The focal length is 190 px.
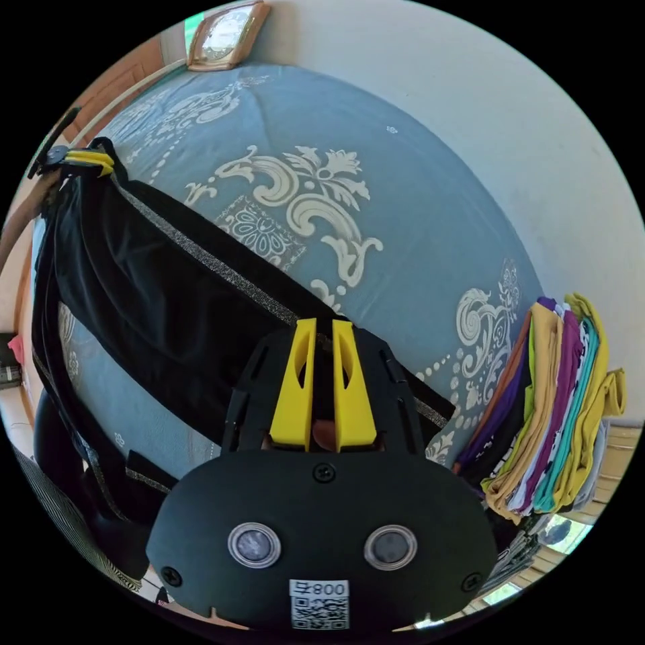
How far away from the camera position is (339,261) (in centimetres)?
18.9

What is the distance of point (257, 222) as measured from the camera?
0.574 ft

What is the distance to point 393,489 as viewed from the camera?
0.04 m

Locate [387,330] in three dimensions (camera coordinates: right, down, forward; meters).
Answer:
(0.071, 0.002, 0.196)

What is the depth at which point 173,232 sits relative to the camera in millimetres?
158

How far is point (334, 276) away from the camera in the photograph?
188mm

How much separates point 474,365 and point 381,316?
0.563 ft

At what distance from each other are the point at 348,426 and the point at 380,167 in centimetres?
30.1

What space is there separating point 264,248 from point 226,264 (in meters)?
0.04

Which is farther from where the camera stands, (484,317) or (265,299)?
(484,317)

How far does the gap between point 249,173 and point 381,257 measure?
0.621ft

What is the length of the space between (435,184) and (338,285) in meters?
0.25

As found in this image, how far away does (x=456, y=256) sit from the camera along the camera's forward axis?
21.6 centimetres

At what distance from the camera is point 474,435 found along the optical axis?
21.3 centimetres

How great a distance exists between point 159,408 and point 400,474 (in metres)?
0.23

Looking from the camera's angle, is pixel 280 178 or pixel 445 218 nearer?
pixel 280 178

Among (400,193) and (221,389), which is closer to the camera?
(221,389)

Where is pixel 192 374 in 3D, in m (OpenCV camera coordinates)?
(-0.130, 0.046, 0.162)

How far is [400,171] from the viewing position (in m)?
0.20

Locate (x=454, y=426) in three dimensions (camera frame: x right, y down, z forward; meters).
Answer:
(0.191, 0.140, 0.210)

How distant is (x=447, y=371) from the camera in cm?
20.9
